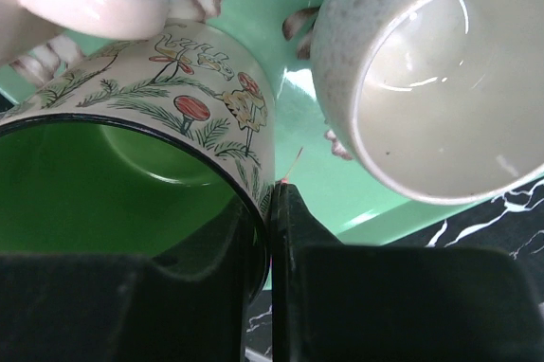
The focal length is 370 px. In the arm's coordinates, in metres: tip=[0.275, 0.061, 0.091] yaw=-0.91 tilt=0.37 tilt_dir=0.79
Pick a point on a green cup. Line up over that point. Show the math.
Green cup: pixel (96, 191)
Going straight down, the gripper lands at: (265, 189)
Gap right in the image ≈ -0.082 m
Gap up in the image ≈ -0.017 m
Image right, in the arm's axes = (cos(yaw), sin(yaw)) = (cos(-0.91), sin(-0.91)) = (0.614, -0.790)
Image up, in the arm's axes = (-sin(yaw), cos(yaw)) = (0.790, 0.614)
Move = gap right * image right + gap up * image up = -0.082 * (0.614, -0.790) + (-0.017) * (0.790, 0.614) = (-0.064, 0.054) m
Target = tip + move = (0.275, 0.061) + (-0.064, 0.054) = (0.211, 0.115) m
Length of the move = sqrt((-0.064)^2 + 0.054^2) = 0.084 m
Lined up before moving (within 0.02 m)? 0.084 >= 0.02, so no
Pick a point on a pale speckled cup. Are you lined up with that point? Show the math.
Pale speckled cup: pixel (457, 68)
Going straight down, the gripper lands at: (265, 189)
Gap right in the image ≈ 0.093 m
Gap up in the image ≈ 0.033 m
Image right, in the arm's axes = (cos(yaw), sin(yaw)) = (cos(-0.91), sin(-0.91)) = (0.614, -0.790)
Image up, in the arm's axes = (-sin(yaw), cos(yaw)) = (0.790, 0.614)
Move = gap right * image right + gap up * image up = 0.093 * (0.614, -0.790) + 0.033 * (0.790, 0.614) = (0.083, -0.053) m
Target = tip + move = (0.275, 0.061) + (0.083, -0.053) = (0.358, 0.008) m
Length of the move = sqrt(0.083^2 + (-0.053)^2) = 0.098 m
Lined up (within 0.02 m)? 0.098 >= 0.02, so no
